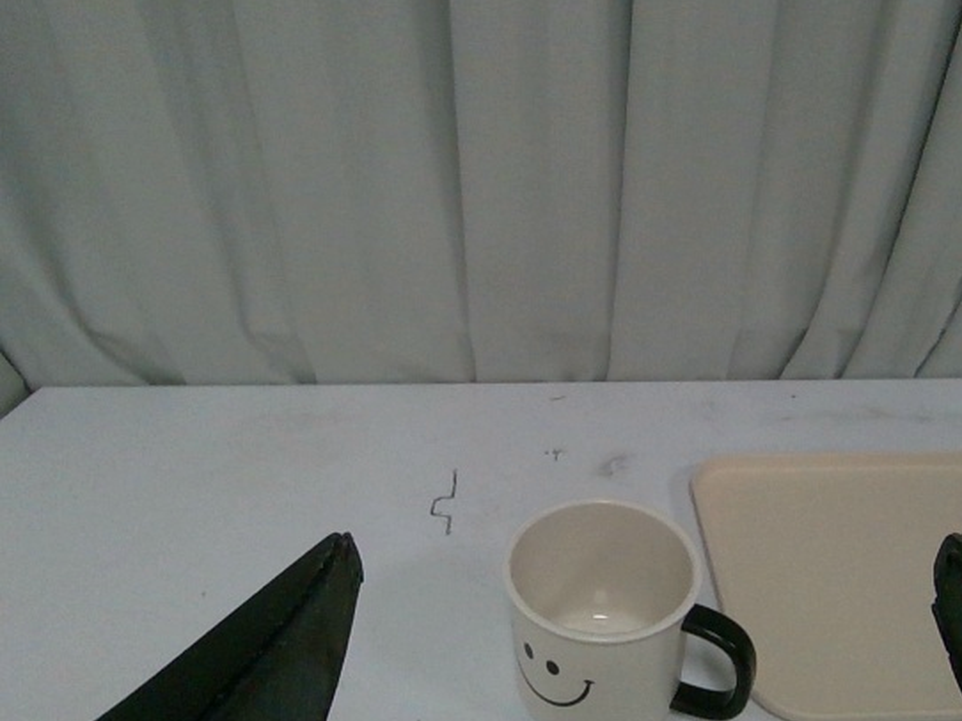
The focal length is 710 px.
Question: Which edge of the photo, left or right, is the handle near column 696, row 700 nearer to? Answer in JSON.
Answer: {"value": "right"}

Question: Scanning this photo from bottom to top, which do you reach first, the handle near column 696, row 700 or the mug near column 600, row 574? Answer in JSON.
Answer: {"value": "the handle"}

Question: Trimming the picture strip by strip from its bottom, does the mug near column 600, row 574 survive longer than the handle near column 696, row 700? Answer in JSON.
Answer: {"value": "yes"}

